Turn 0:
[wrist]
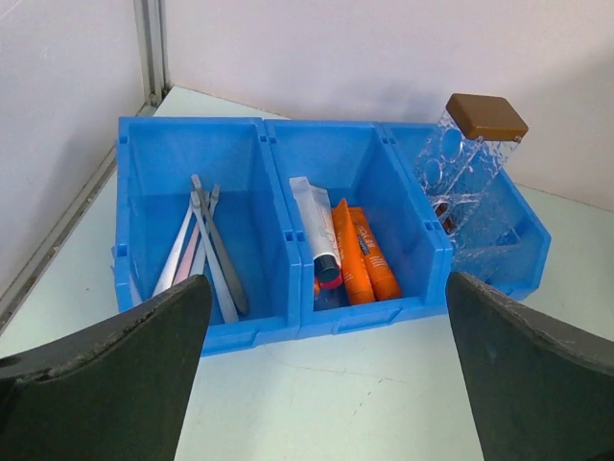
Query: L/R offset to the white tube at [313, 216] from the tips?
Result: The horizontal offset in the image from the tool tip to the white tube at [313, 216] is 19 millimetres left.
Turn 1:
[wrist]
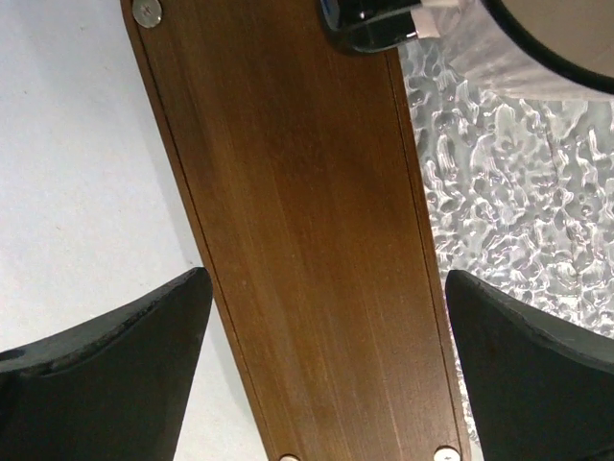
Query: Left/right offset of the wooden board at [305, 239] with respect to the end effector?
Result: The left/right displacement of the wooden board at [305, 239] relative to the tool tip is 9 millimetres left.
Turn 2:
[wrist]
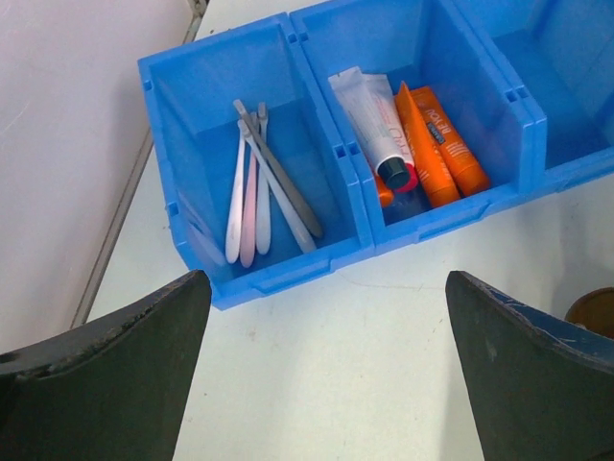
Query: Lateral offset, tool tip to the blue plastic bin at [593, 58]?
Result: With respect to the gripper tips, the lateral displacement of the blue plastic bin at [593, 58] is 279 millimetres right.
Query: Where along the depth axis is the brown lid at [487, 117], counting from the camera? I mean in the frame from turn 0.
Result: The brown lid at [487, 117] sits 446 millimetres from the camera.
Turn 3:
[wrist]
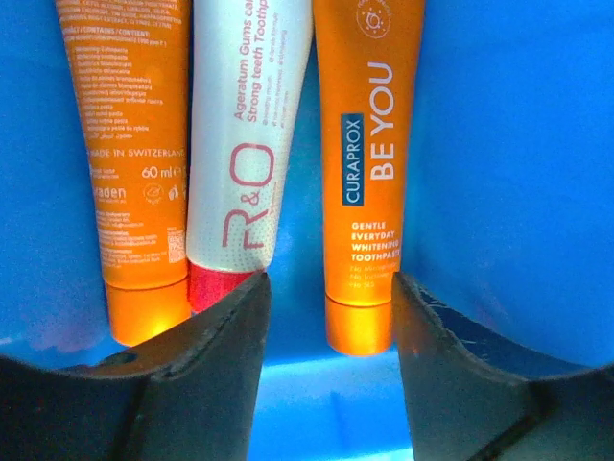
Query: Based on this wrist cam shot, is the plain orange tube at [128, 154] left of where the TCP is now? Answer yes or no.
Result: Yes.
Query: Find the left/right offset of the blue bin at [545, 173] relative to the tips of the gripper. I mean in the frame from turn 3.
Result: The left/right displacement of the blue bin at [545, 173] relative to the tool tip is 54 millimetres right.
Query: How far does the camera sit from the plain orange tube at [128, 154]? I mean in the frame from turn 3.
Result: Along the camera's viewing axis, the plain orange tube at [128, 154] is 131 millimetres out.
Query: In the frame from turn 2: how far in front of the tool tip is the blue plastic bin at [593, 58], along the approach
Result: Only counting the approach direction, the blue plastic bin at [593, 58] is forward of the fingertip plane by 335 millimetres.
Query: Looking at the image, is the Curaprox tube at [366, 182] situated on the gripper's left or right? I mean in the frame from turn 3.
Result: Relative to the end effector, the Curaprox tube at [366, 182] falls on the right.
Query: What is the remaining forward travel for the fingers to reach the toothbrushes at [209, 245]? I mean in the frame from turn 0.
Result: In the gripper's forward direction, the gap from the tips to the toothbrushes at [209, 245] measures 210 millimetres.
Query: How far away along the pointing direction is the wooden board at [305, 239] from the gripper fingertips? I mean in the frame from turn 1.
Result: Depth-wise, along the approach, the wooden board at [305, 239] lies in front of the fingers by 29 millimetres.
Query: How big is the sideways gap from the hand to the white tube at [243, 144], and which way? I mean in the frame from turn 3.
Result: Measured left/right from the fingertips, the white tube at [243, 144] sits 27 millimetres left.
